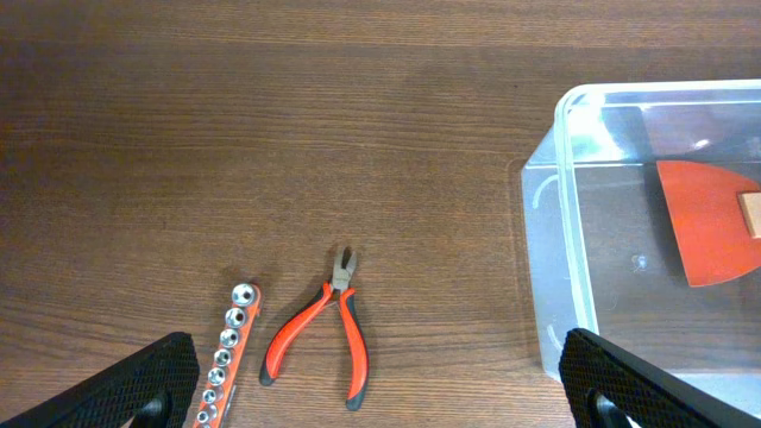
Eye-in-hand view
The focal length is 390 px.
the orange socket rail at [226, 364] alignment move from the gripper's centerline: 11 cm left, then 14 cm down
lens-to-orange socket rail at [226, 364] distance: 26 cm
